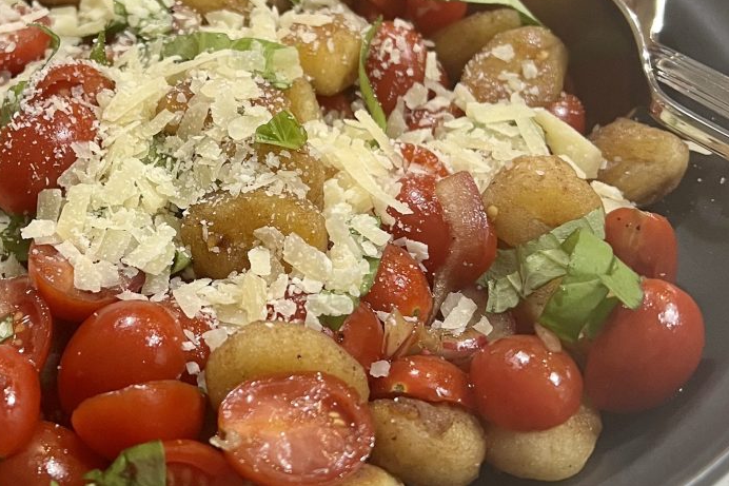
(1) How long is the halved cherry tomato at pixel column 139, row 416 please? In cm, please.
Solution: Around 2.4 centimetres
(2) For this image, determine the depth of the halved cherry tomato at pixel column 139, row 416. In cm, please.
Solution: Around 21.8 centimetres
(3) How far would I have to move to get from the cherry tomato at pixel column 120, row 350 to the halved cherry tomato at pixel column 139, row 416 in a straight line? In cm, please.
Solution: Around 1.4 centimetres
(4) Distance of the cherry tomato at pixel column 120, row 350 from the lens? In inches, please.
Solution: Around 8.9 inches
